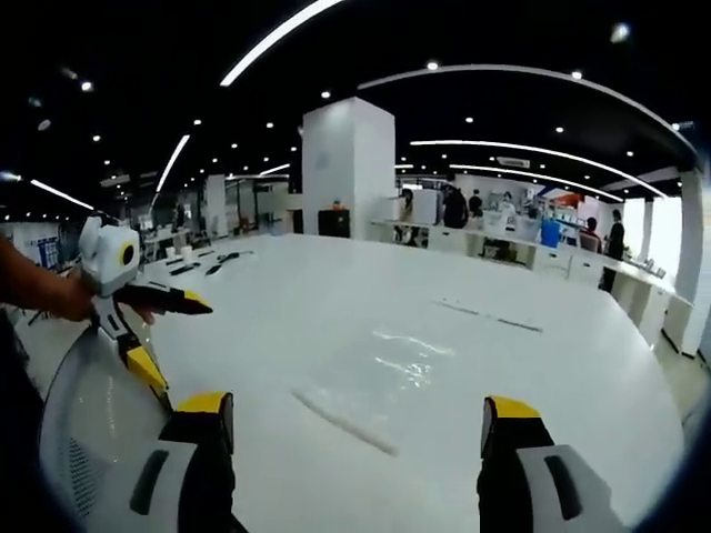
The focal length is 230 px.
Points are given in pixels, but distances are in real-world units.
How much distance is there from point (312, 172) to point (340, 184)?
53.6 cm

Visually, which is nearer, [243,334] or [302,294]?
[243,334]

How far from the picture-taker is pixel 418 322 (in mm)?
481

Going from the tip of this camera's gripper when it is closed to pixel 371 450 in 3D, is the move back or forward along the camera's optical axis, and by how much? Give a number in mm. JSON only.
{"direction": "forward", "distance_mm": 81}

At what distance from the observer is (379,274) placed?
2.582 feet

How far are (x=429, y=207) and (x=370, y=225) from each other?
0.856 m

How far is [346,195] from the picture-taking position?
2708mm

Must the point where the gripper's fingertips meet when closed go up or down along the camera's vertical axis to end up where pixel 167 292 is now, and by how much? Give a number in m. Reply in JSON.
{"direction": "up", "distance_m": 0.046}

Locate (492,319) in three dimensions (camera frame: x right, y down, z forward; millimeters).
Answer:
(319, 79, 480)

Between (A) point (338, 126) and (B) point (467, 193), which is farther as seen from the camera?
(B) point (467, 193)

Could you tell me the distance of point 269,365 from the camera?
1.130 feet

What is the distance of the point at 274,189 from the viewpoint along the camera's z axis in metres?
5.816

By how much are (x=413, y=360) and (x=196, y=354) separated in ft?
1.287

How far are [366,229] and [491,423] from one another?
293.5 centimetres

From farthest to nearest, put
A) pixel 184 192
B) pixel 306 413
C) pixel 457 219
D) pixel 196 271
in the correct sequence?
1. pixel 184 192
2. pixel 457 219
3. pixel 196 271
4. pixel 306 413

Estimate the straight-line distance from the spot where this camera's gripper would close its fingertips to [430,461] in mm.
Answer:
160

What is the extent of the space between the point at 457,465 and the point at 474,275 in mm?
729

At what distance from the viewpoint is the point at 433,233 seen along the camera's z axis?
92.09 inches

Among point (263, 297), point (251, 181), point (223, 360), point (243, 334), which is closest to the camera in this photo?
point (223, 360)

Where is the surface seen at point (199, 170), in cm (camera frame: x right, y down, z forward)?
(-411.4, -301.3, 454.6)

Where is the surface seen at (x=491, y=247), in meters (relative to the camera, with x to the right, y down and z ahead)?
(2.782, -0.795, 4.219)

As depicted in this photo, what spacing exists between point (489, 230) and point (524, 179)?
16.008 ft

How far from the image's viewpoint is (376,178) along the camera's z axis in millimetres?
2852

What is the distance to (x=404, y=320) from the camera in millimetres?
493

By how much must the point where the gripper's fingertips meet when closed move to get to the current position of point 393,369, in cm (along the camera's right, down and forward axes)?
(4.6, 7.5, 21.7)

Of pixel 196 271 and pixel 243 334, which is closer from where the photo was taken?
pixel 243 334

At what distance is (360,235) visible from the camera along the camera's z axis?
2.848 metres
